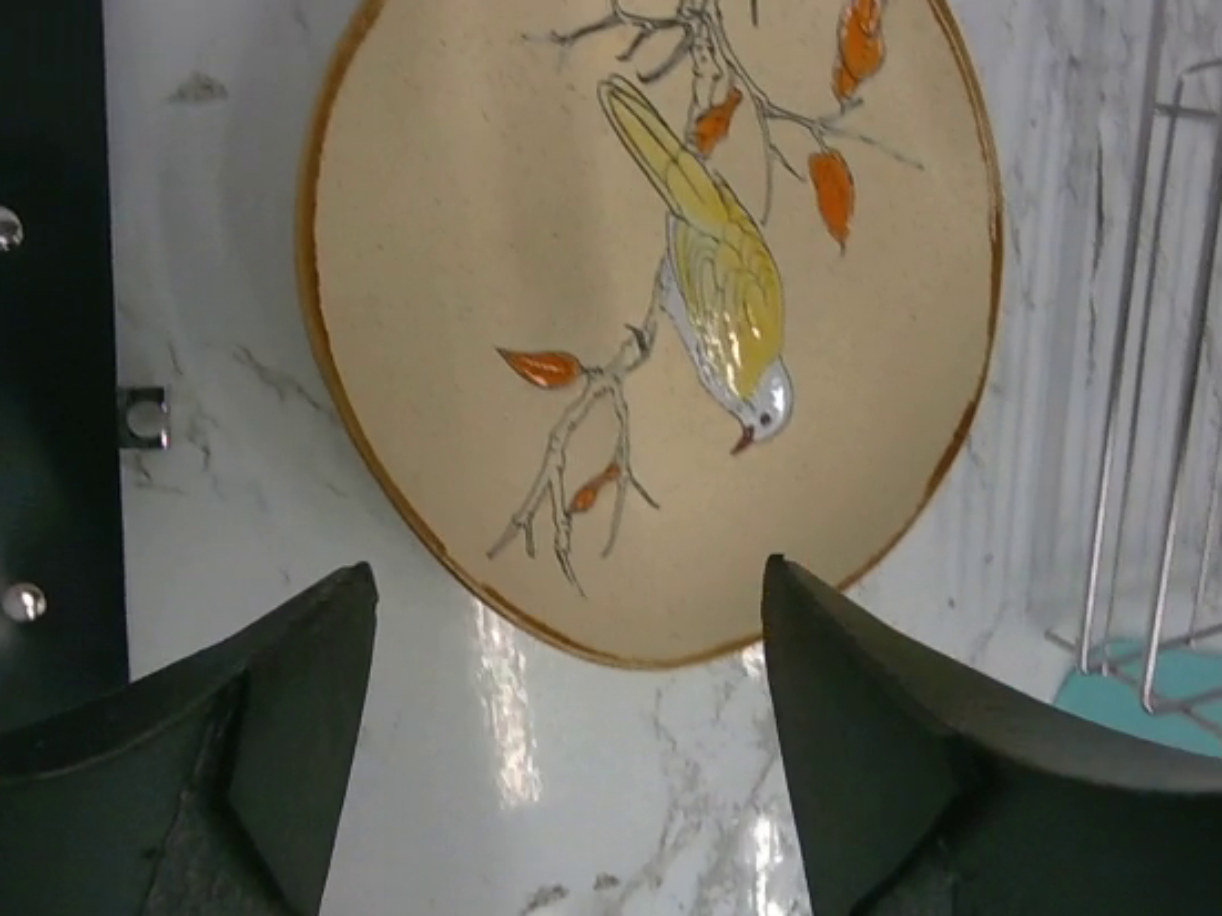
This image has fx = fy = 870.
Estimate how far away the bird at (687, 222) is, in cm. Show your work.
Physical size ≈ 10.5 cm
Edge pixels: (614, 73), (786, 423)
Size in pixels = √((786 - 614)² + (423 - 73)²) = 390 px
Depth = focal length · physical size / size in pixels = 870 · 10.5 / 390 = 23.4 cm
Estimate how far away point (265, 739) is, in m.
0.097
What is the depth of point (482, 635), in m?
0.230
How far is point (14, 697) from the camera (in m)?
0.174
